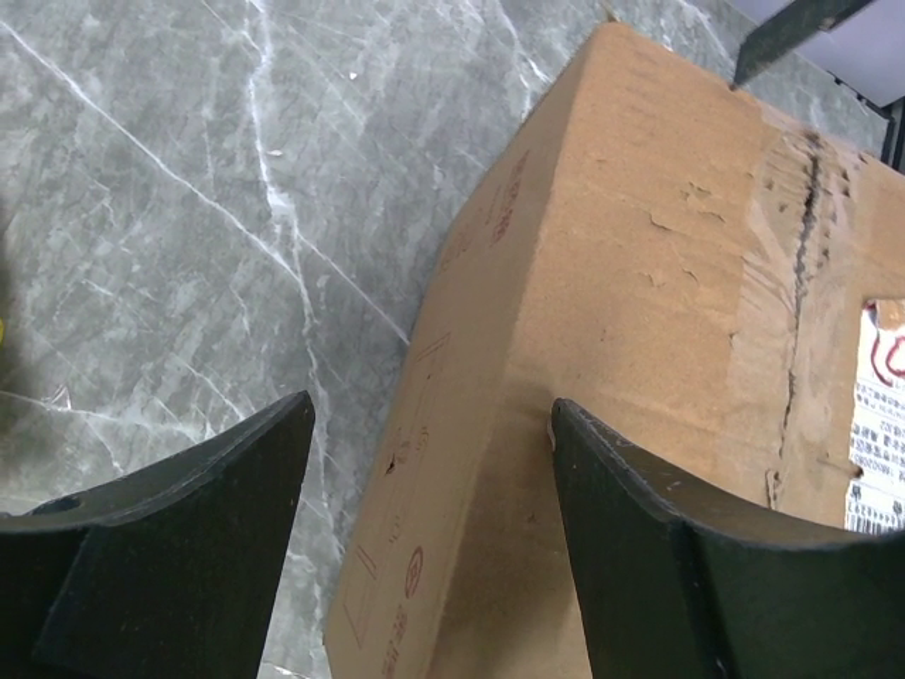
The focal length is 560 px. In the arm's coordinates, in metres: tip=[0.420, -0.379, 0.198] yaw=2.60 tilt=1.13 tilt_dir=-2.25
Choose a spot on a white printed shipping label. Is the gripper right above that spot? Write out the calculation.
White printed shipping label: at (874, 501)
Where the gripper would land: (351, 442)
Offset right in the image ≈ 0.151 m
Offset up in the image ≈ -0.024 m
Image right, in the arm's axes = (cos(yaw), sin(yaw)) = (cos(2.60), sin(2.60)) = (-0.857, 0.516)
Image up, in the arm's axes = (-sin(yaw), cos(yaw)) = (-0.516, -0.857)
Move = offset right * image right + offset up * image up = 0.151 * (-0.857, 0.516) + (-0.024) * (-0.516, -0.857) = (-0.117, 0.098) m
New position = tip + move = (0.420, -0.379) + (-0.117, 0.098) = (0.303, -0.281) m
Distance to move = sqrt((-0.117)^2 + 0.098^2) = 0.153 m
Lined up (within 0.02 m)? 0.153 >= 0.02, so no
